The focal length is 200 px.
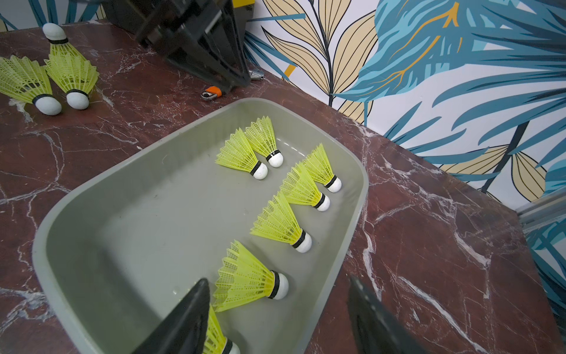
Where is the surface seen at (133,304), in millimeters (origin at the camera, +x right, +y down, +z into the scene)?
(-146, 122, 201)

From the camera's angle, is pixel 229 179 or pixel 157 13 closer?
pixel 157 13

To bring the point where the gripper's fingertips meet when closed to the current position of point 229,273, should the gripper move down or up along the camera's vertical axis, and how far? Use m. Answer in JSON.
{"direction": "down", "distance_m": 0.053}

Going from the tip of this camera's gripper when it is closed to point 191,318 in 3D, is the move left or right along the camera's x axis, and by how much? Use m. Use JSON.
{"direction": "left", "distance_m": 0.033}

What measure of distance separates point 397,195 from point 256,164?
290 millimetres

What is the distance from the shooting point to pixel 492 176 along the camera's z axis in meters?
0.479

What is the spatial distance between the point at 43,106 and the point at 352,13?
58.8cm

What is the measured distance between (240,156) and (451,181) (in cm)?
49.5

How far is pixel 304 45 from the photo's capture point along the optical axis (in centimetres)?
52.3

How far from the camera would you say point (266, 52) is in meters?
0.580

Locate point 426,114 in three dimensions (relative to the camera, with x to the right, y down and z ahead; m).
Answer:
(0.356, -0.135, 0.476)

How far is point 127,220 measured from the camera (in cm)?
24.5

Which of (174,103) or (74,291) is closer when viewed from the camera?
(74,291)

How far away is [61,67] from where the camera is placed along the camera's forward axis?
320 millimetres

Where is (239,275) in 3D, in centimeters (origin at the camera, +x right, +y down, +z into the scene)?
(-3.7, 9.0, 19.1)

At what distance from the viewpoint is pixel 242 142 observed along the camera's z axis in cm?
30.8

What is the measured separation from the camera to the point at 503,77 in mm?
385

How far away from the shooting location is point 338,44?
0.485 m

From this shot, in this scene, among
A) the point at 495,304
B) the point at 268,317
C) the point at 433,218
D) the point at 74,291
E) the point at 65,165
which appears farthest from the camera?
the point at 433,218

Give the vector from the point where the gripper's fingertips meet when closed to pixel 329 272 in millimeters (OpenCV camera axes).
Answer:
(53, 45, 113)

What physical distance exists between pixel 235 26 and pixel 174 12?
6.4cm

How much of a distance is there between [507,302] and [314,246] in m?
0.325

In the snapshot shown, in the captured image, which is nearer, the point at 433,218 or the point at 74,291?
the point at 74,291

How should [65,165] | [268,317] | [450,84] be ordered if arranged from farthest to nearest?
[450,84] > [65,165] > [268,317]

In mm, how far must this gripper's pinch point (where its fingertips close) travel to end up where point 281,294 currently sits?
149

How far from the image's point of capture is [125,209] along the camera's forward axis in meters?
0.246

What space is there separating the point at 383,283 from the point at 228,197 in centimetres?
25.2
